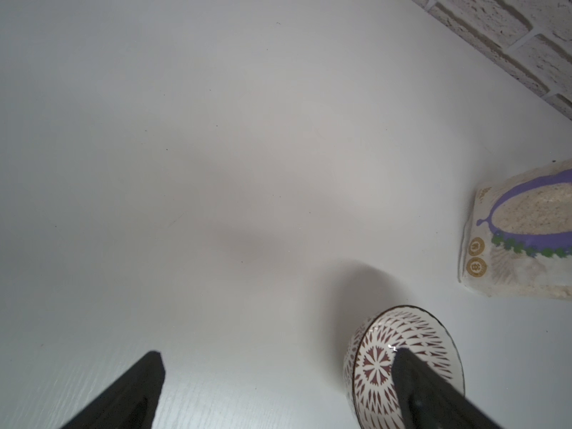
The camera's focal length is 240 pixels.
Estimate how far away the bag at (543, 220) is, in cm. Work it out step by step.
Actual size ≈ 13.5 cm
Edge pixels: (543, 167), (543, 296)
Apparent size = 296 - 167 = 129 px
Depth = focal length * actual size / apparent size = 240 * 13.5 / 129 = 25.1 cm
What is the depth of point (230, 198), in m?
0.237
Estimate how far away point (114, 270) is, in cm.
19.5
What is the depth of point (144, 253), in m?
0.204
